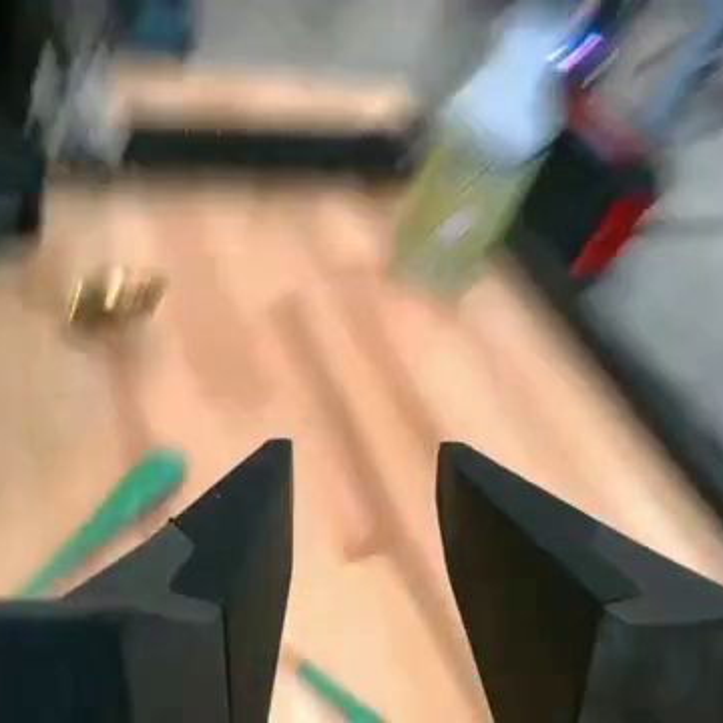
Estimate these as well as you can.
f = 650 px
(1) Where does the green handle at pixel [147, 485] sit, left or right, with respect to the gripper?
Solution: left
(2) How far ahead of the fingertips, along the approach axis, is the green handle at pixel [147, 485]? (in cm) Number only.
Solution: 17.2
